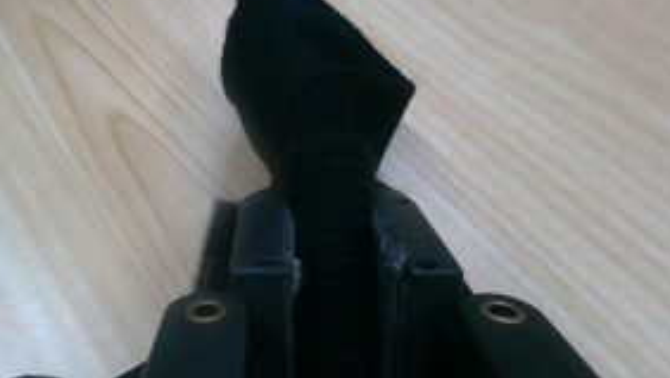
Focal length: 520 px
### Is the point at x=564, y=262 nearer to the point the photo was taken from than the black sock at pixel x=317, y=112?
Nope

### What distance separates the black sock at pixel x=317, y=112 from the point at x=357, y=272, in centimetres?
2.9 cm

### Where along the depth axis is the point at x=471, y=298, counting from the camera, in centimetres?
7.5 cm

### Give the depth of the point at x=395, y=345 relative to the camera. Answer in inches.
3.0 in

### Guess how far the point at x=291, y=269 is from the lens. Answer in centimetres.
7.3 cm

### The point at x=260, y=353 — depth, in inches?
2.9 in

